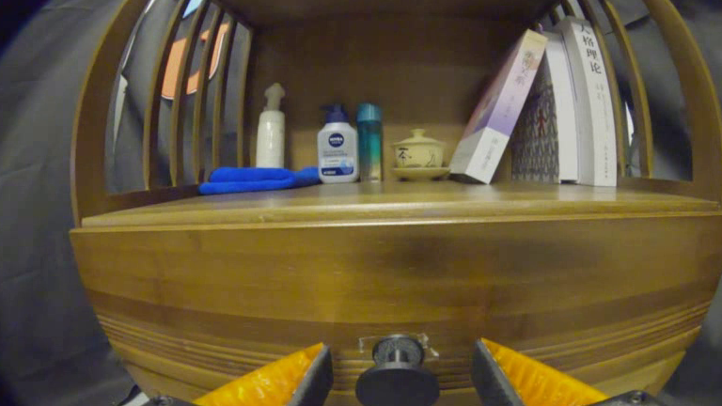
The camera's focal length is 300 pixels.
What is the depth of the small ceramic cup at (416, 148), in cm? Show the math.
Physical size ≈ 6.8 cm
Edge pixels: (393, 148), (443, 148)
Size in pixels = 443 − 393 = 50 px
Depth = focal length × physical size / size in pixels = 300 × 6.8 / 50 = 40.8 cm
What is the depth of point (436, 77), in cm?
45.5
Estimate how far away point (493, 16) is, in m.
0.408
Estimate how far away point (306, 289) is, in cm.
14.1
